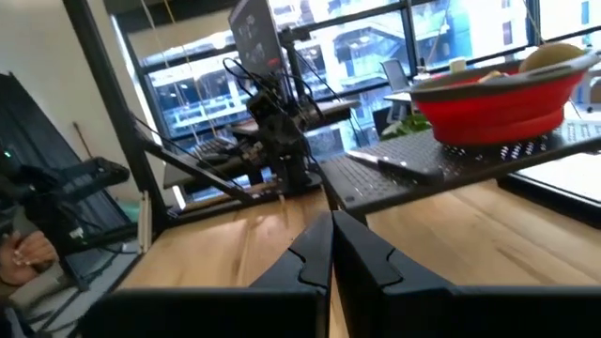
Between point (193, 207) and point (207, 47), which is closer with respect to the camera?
point (193, 207)

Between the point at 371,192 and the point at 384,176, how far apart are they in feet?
0.14

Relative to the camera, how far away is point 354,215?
297 millimetres

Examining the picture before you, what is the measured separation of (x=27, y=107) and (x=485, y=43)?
455.5 cm

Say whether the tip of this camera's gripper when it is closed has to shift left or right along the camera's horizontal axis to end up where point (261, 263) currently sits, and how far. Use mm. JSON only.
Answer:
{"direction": "left", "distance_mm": 84}

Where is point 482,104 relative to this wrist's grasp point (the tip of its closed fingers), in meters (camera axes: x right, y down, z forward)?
(0.169, -0.085, 0.201)

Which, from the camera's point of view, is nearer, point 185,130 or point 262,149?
point 262,149

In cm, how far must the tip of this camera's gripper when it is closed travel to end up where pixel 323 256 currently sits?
4.0

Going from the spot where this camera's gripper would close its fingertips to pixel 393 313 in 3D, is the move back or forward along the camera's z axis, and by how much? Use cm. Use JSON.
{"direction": "back", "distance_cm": 5.7}

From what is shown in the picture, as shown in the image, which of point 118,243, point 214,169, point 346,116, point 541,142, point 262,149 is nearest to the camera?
point 541,142

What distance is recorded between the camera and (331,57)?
141.07 inches

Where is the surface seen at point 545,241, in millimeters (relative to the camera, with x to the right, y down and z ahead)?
(298, 90, 378)

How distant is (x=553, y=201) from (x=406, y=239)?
8.80 inches

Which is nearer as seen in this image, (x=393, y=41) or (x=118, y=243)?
(x=118, y=243)

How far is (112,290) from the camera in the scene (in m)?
0.53

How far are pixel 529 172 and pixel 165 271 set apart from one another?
26.26 inches

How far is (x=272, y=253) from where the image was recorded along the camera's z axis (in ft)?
1.71

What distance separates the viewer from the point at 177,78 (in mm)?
3451

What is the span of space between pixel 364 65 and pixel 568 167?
10.952ft

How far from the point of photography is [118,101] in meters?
0.68

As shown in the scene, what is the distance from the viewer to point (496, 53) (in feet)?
11.87

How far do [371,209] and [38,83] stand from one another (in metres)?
4.04

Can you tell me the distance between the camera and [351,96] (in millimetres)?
3674

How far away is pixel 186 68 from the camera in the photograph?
11.243 ft

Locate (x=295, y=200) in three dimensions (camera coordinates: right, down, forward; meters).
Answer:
(-0.027, 0.074, 0.734)

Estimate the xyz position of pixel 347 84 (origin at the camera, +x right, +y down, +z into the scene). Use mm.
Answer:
(491, -1018, 3642)

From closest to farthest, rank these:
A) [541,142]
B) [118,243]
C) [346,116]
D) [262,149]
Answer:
[541,142] → [262,149] → [118,243] → [346,116]
